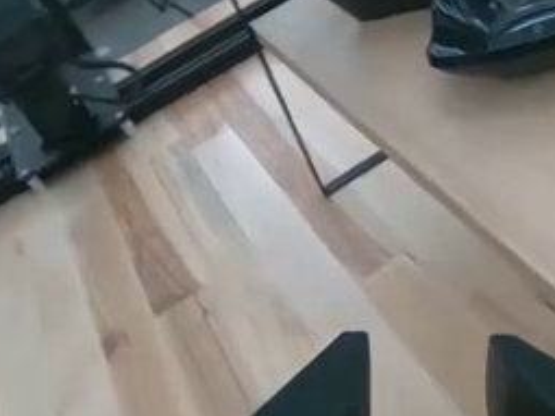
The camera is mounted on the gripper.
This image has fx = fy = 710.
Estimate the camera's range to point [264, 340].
0.462m
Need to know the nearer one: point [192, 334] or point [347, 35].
point [347, 35]
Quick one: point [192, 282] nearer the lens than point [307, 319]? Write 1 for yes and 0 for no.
0
